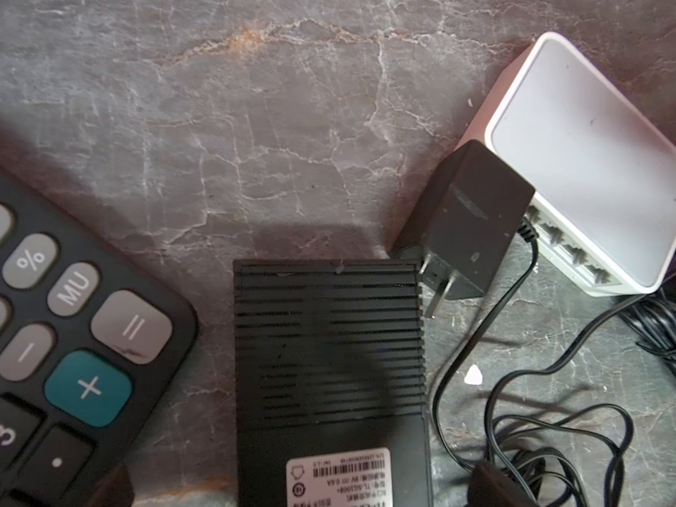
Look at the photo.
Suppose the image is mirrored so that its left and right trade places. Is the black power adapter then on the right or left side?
Left
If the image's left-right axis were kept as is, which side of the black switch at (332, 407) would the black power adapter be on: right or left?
Right
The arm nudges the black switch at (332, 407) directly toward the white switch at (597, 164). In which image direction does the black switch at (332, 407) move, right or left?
Right
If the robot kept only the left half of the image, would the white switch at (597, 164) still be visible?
No
